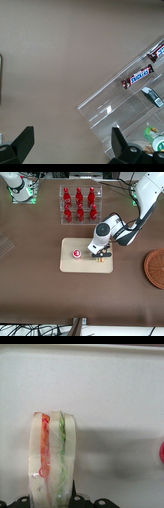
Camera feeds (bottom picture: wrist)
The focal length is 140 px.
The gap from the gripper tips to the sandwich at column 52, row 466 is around 4.3 cm.
